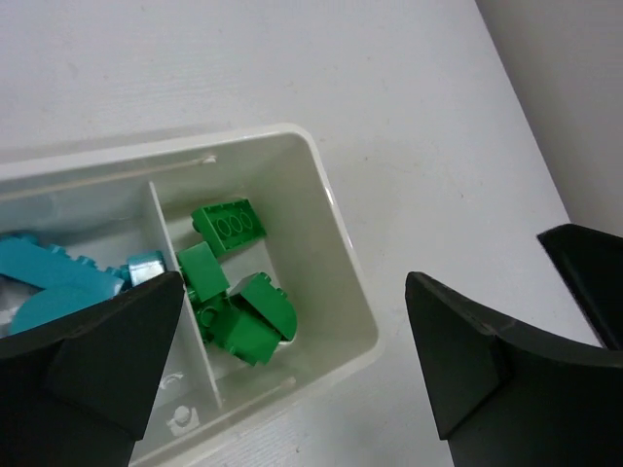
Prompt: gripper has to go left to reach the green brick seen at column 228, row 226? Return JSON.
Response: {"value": true}

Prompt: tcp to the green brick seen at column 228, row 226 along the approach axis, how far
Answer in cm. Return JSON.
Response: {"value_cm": 8}

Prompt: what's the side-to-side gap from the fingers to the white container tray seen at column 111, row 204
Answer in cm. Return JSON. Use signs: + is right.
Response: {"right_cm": -11}

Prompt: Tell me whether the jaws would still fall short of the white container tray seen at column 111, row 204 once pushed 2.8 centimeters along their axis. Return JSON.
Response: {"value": true}

